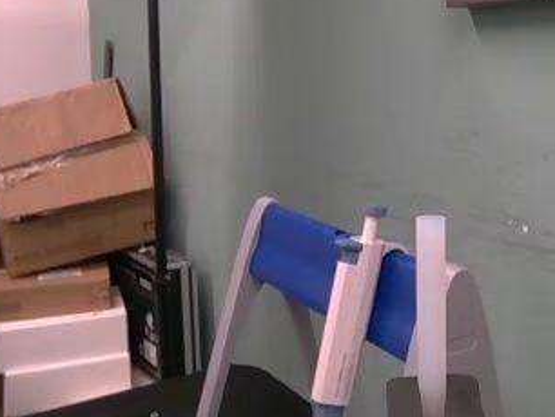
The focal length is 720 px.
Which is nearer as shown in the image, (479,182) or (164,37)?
(479,182)

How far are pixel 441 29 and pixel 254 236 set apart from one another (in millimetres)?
457

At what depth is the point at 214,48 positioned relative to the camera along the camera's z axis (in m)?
1.639

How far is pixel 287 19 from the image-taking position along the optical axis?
4.396 feet

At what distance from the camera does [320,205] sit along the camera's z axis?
4.329 ft

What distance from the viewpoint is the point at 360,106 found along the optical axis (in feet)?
3.830

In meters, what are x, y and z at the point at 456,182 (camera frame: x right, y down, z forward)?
(0.251, -0.037, 0.982)

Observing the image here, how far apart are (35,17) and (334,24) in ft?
5.392

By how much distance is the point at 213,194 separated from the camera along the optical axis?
1.744m

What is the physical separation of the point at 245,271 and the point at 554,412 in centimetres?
46.0

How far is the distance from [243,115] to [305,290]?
3.210ft

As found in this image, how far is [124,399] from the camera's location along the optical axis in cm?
92.5

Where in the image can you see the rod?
[430, 370]

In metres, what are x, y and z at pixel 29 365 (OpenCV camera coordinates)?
(-0.572, 0.364, 1.823)

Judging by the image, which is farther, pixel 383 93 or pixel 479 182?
pixel 383 93

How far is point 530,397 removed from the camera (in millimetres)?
913

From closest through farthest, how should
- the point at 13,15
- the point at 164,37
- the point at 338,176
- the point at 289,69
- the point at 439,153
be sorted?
the point at 439,153 → the point at 338,176 → the point at 289,69 → the point at 164,37 → the point at 13,15

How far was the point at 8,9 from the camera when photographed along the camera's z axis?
8.180 feet
